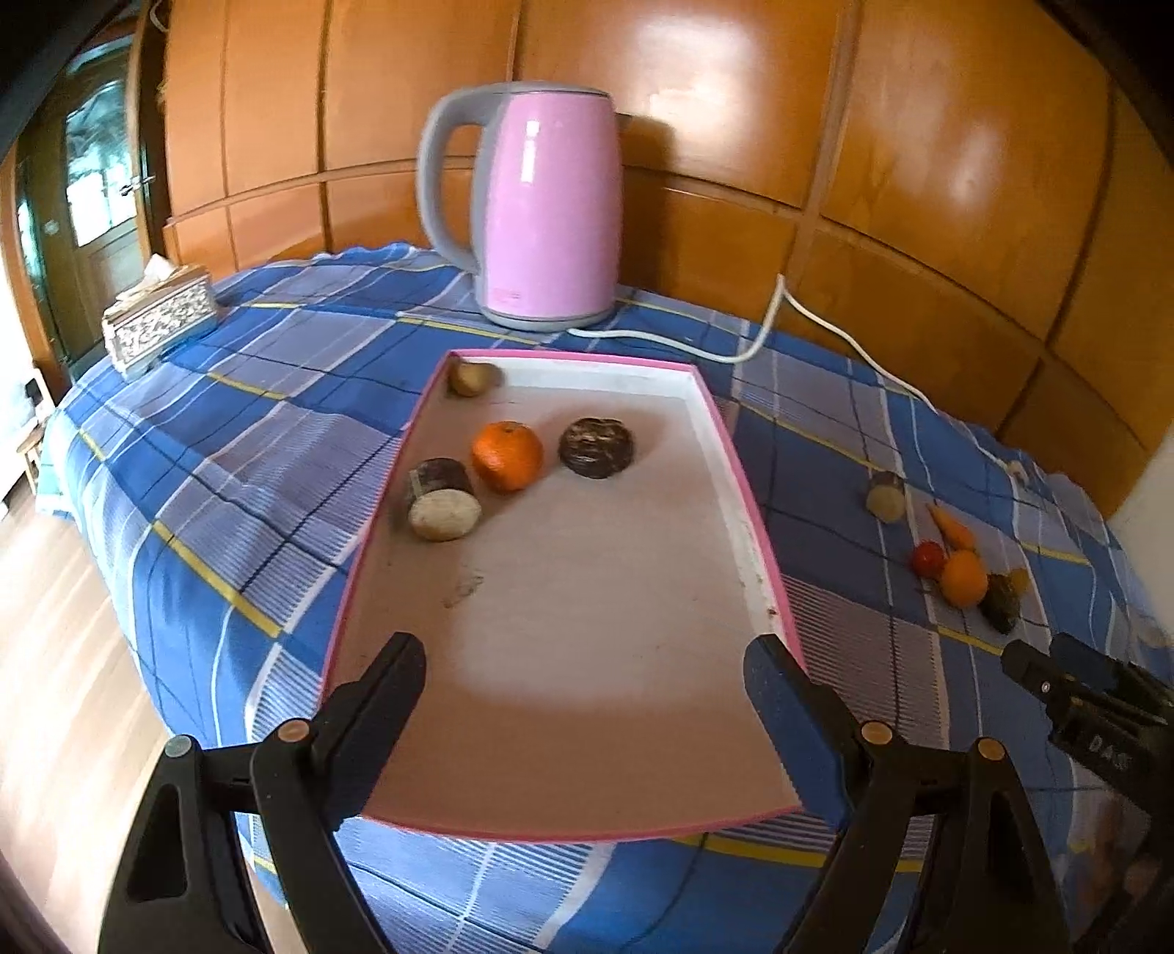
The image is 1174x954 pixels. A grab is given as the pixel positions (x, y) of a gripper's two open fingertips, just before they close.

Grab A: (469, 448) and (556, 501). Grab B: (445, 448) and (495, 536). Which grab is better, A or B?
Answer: A

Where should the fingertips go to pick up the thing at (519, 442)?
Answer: [[457, 456], [566, 492]]

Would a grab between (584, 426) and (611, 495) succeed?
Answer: Yes

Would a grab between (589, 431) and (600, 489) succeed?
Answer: Yes

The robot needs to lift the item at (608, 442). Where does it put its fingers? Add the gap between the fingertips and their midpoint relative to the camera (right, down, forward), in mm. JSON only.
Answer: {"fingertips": [[547, 426], [660, 482]], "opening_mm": 83, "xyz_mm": [11, -36, 273]}

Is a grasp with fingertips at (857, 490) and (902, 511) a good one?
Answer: Yes

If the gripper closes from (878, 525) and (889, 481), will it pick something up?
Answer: Yes

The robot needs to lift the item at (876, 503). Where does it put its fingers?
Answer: [[850, 476], [915, 528]]

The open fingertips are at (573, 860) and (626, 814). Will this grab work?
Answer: No

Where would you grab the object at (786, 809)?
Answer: [[598, 804], [602, 870]]

